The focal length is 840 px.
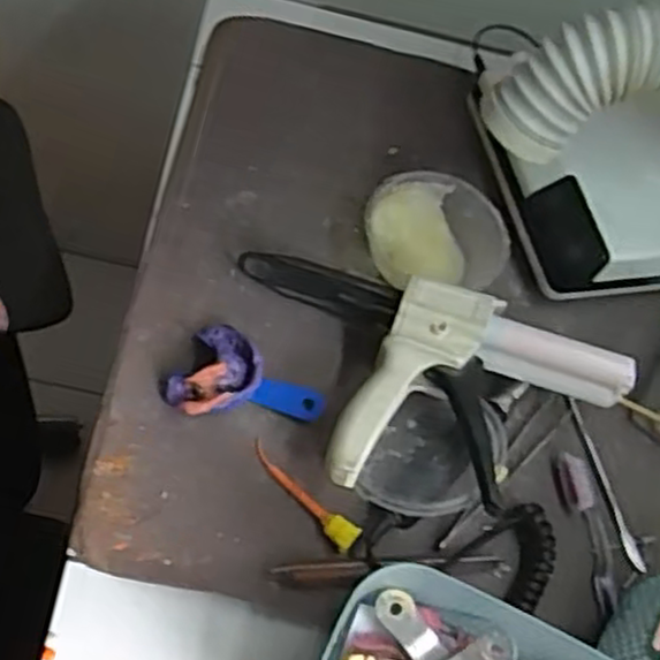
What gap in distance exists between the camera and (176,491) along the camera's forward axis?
1.675ft

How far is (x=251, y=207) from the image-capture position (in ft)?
2.027

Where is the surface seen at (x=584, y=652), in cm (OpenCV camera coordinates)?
(12.7, 16.2, 42.9)

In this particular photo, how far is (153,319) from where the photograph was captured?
1.816ft

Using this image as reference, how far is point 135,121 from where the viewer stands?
1.089m

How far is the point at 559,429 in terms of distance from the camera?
1.949 ft

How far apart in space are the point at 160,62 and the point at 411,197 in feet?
1.794

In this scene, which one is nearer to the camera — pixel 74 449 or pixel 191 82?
pixel 191 82

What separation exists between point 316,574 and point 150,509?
107mm

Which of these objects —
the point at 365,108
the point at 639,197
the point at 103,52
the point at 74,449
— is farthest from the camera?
the point at 74,449

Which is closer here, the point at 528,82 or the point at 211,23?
the point at 528,82

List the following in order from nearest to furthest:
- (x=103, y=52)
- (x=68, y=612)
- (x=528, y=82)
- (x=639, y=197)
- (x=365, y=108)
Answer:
(x=68, y=612) → (x=528, y=82) → (x=639, y=197) → (x=365, y=108) → (x=103, y=52)

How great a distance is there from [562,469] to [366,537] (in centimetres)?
14.4

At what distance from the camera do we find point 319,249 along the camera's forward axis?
0.615 metres

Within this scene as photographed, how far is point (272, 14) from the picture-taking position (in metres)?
0.720

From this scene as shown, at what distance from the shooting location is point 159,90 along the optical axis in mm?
1058

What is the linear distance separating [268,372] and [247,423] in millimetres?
37

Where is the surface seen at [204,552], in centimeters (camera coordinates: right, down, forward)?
(-7.5, 13.3, 49.6)

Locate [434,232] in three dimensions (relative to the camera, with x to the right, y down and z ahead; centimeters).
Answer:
(7.6, -7.1, 62.8)

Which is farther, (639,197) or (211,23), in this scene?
(211,23)

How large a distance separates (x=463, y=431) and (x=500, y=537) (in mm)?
70

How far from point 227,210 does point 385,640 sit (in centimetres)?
31.5

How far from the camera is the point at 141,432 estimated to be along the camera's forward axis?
0.522m
